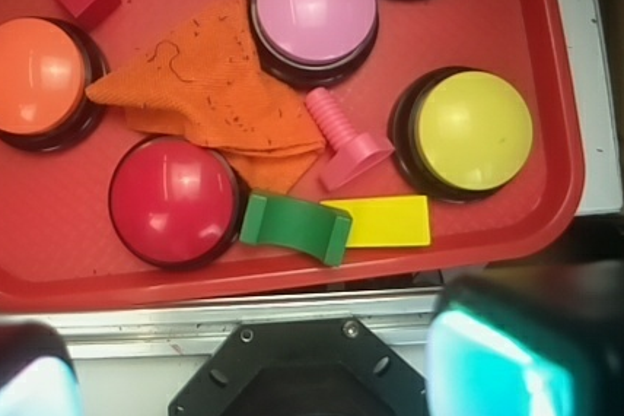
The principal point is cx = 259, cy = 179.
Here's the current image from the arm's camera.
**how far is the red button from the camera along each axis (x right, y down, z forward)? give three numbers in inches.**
[-1.9, 0.4, 10.6]

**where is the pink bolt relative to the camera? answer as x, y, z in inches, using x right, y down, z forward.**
[2.0, -1.0, 11.2]

